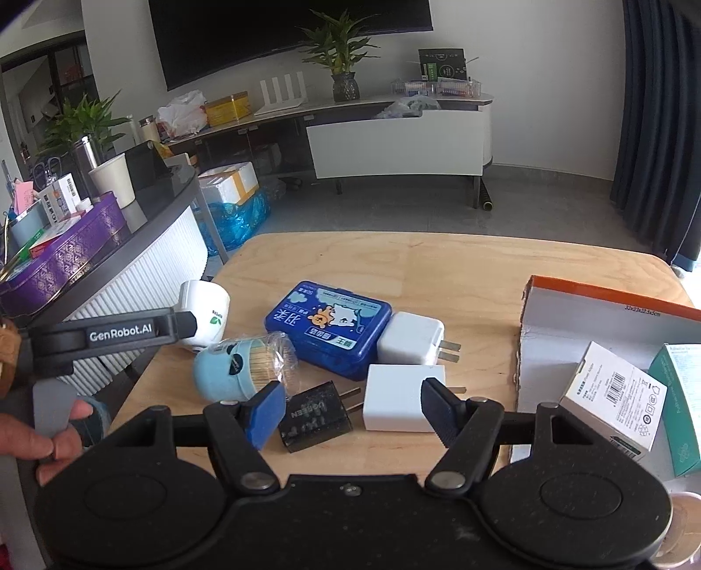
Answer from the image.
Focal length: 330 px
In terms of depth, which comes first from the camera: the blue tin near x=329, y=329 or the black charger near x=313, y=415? The closer one is the black charger.
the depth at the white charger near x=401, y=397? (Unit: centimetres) Its depth is about 18.4 cm.
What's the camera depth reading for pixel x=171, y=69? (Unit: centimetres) Somewhere near 114.4 cm.
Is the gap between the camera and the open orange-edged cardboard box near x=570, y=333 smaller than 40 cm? Yes.
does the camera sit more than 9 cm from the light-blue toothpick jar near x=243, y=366 Yes.
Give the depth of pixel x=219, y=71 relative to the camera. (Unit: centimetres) Around 117.1 cm.
